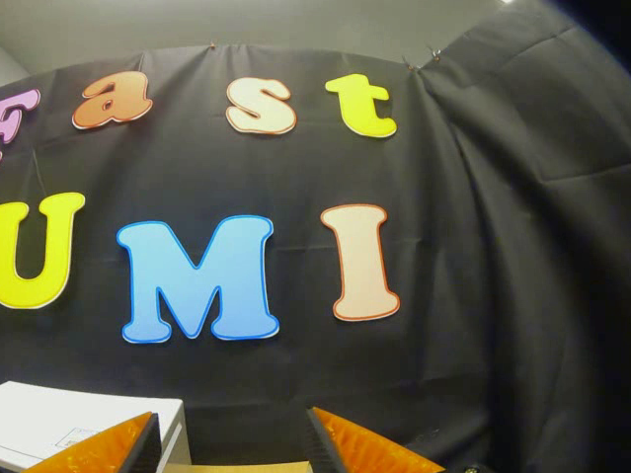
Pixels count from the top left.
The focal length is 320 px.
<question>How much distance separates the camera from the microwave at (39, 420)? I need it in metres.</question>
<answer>The microwave at (39, 420) sits about 0.258 metres away.</answer>
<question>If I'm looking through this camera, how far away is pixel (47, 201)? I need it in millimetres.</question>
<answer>About 552 millimetres from the camera.</answer>
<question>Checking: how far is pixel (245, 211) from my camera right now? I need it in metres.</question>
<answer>Pixel (245, 211) sits about 0.694 metres away.</answer>
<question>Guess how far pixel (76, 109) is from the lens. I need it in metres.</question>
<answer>Somewhere near 0.631 metres.</answer>
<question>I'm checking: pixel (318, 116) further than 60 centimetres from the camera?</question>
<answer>Yep.</answer>
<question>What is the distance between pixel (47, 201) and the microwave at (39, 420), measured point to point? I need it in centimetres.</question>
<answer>approx 57.0 centimetres</answer>
